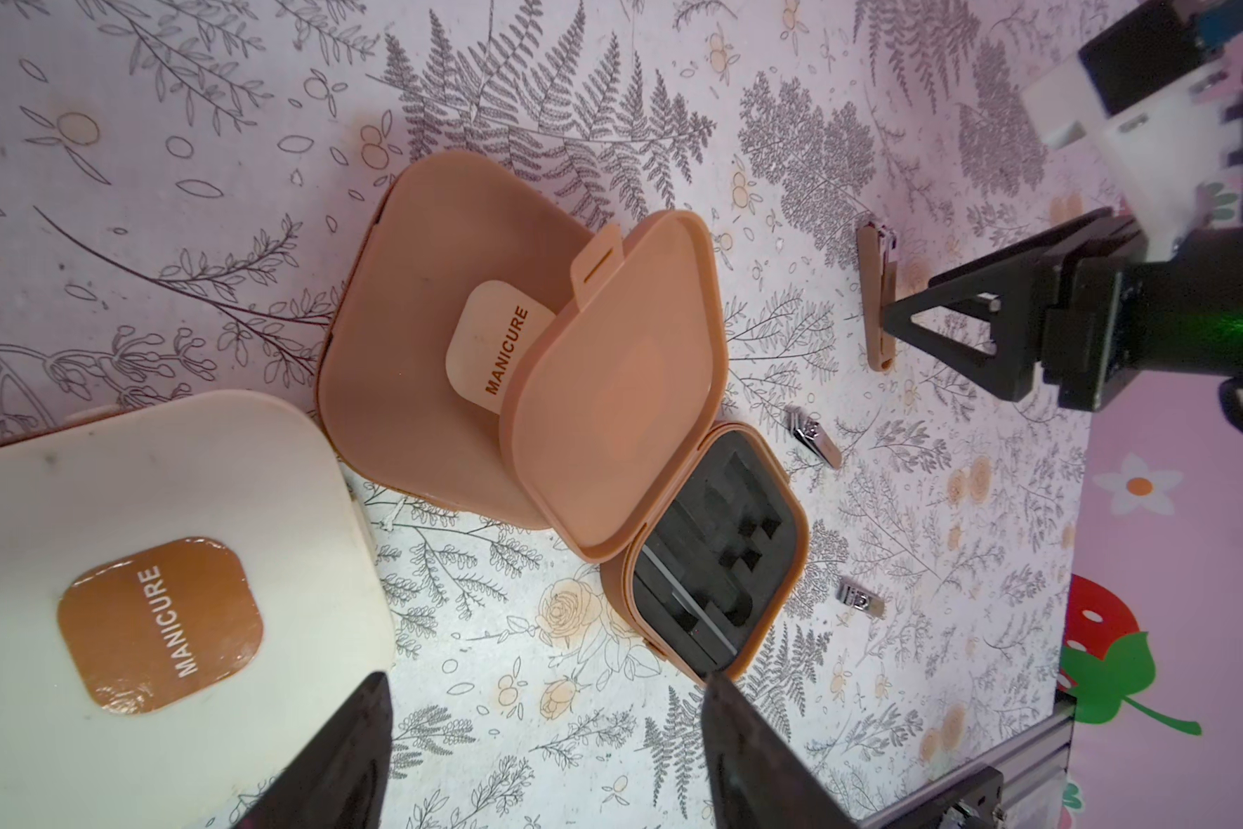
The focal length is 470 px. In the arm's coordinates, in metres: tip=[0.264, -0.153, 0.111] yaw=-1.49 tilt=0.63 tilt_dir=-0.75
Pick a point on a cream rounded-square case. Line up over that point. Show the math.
Cream rounded-square case: pixel (114, 584)
Spot straight below the gripper: (433, 546)
Error right in the picture ≈ -0.086 m
Error up in the picture ≈ 0.011 m (measured parallel to the ground, though from here the point appears below the landing spot)
Picture right, in the arm's axes = (cos(yaw), sin(yaw)) = (cos(-1.49), sin(-1.49)) = (0.081, -0.997)
Picture up, in the arm's axes = (-sin(yaw), cos(yaw)) = (0.997, 0.081)
Move = error right · picture right + error up · picture up = -0.086 · (0.081, -0.997) + 0.011 · (0.997, 0.081) = (0.004, 0.087) m
Goal = tip + move = (0.264, -0.153) + (0.004, 0.087) = (0.268, -0.066) m
Length of the move = √(0.004² + 0.087²) = 0.087 m
Lined up already (within 0.02 m)? 0.087 ≥ 0.02, so no
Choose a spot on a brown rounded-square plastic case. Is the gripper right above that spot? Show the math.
Brown rounded-square plastic case: pixel (720, 563)
Spot straight below the gripper: (433, 546)
Error right in the picture ≈ 0.139 m
Error up in the picture ≈ -0.025 m
Picture right, in the arm's axes = (cos(yaw), sin(yaw)) = (cos(-1.49), sin(-1.49)) = (0.081, -0.997)
Picture up, in the arm's axes = (-sin(yaw), cos(yaw)) = (0.997, 0.081)
Move = error right · picture right + error up · picture up = 0.139 · (0.081, -0.997) + (-0.025) · (0.997, 0.081) = (-0.014, -0.141) m
Goal = tip + move = (0.264, -0.153) + (-0.014, -0.141) = (0.250, -0.294) m
Length of the move = √((-0.014)² + (-0.141)²) = 0.142 m
Lined up (within 0.02 m)? 0.142 ≥ 0.02, so no
